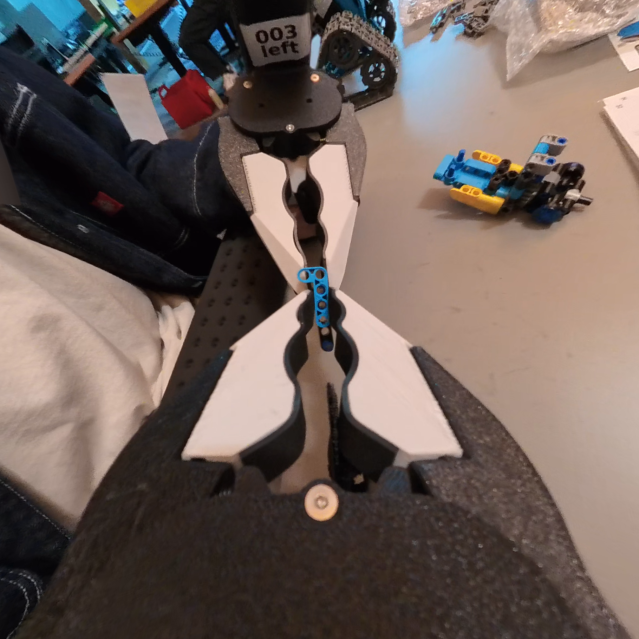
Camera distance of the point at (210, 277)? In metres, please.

0.311 metres.

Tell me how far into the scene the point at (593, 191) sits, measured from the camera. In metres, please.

0.194 metres.

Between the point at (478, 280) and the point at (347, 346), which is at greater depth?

The point at (478, 280).

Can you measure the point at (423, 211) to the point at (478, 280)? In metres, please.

0.086 metres.

